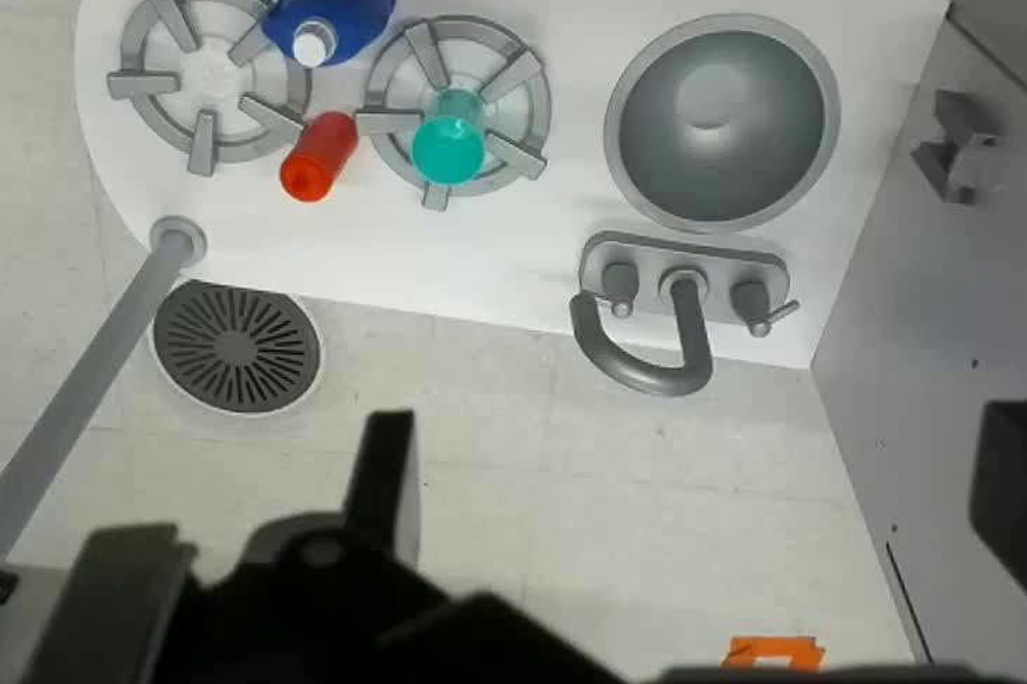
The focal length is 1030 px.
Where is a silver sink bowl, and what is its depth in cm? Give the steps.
Location: (724, 101)
Edges: (605, 123), (838, 123)
Size in the image = 838 - 605 = 233 px
Real size ≈ 15.8 cm
Distance = focal length * real size / size in the image = 1030 * 15.8 / 233 = 69.8 cm
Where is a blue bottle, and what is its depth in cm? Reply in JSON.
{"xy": [326, 20], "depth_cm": 59.0}
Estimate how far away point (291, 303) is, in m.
1.26
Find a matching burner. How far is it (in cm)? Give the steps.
Location: (456, 52)
Edges: (369, 135), (544, 75)
Size in the image = sqrt((544 - 369)^2 + (135 - 75)^2) = 185 px
Real size ≈ 12.9 cm
Distance = focal length * real size / size in the image = 1030 * 12.9 / 185 = 71.8 cm
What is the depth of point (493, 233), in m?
0.77
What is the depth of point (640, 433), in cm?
136.8
